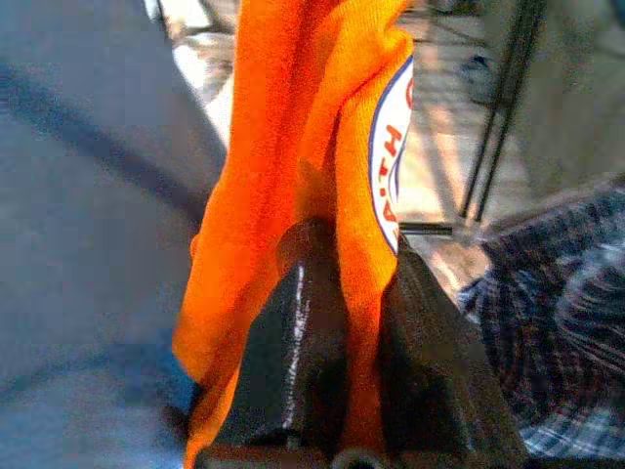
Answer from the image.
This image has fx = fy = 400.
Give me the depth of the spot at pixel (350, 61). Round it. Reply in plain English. It's roughly 7 cm from the lens.
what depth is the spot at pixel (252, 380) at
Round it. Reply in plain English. Maybe 6 cm.
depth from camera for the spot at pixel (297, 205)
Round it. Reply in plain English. Looks like 9 cm.
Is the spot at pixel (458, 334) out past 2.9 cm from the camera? Yes.
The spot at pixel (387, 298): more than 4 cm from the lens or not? Yes.
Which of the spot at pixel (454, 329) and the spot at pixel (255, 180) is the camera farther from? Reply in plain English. The spot at pixel (255, 180), I'd say.
